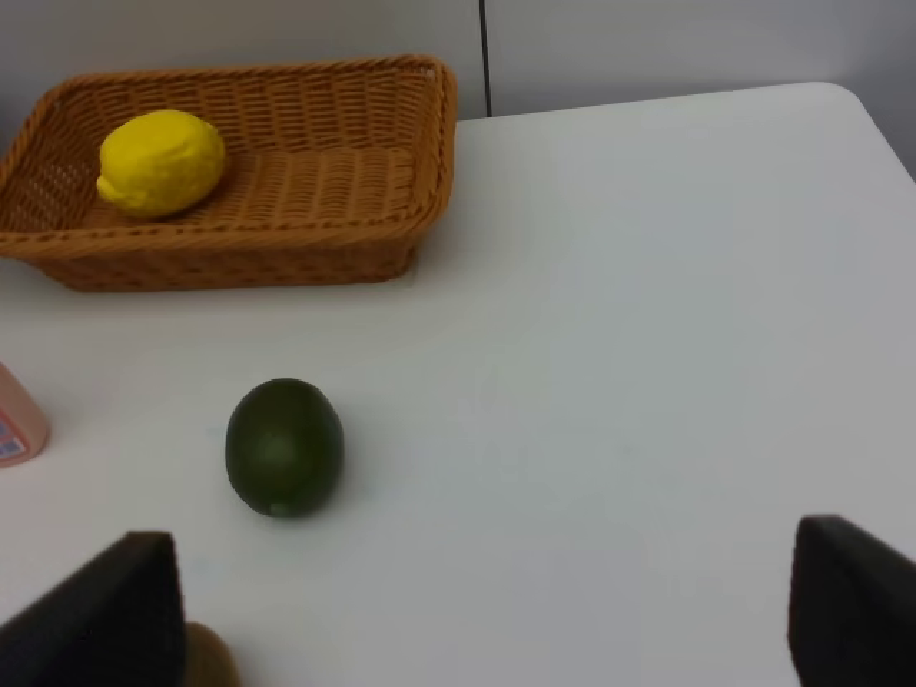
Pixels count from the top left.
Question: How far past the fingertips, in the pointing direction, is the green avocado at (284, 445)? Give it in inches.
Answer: about 10.3 in

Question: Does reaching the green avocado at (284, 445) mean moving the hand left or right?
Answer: left

